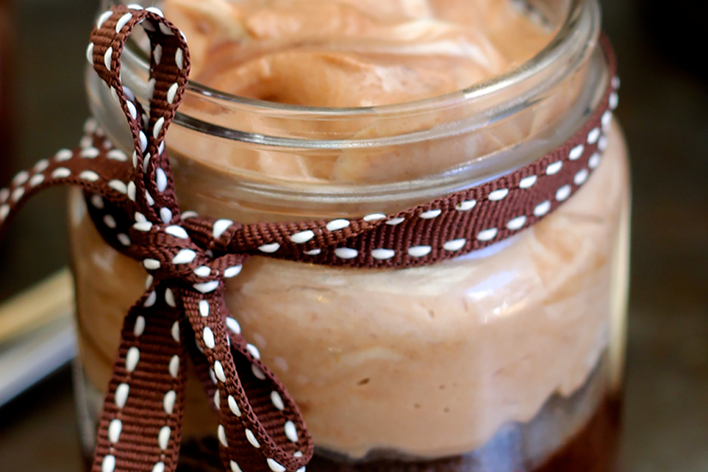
- What's the distance from my viewpoint to the ribbon knot at <185, 253>?
- 5.8 in
- Estimate the true distance between the spot at pixel <192, 352> and the ribbon knot at <185, 253>.
- 0.7 in
- From the viewpoint of this shot, is the spot at pixel <260, 258> under 2.6 in away? True or false?
- false
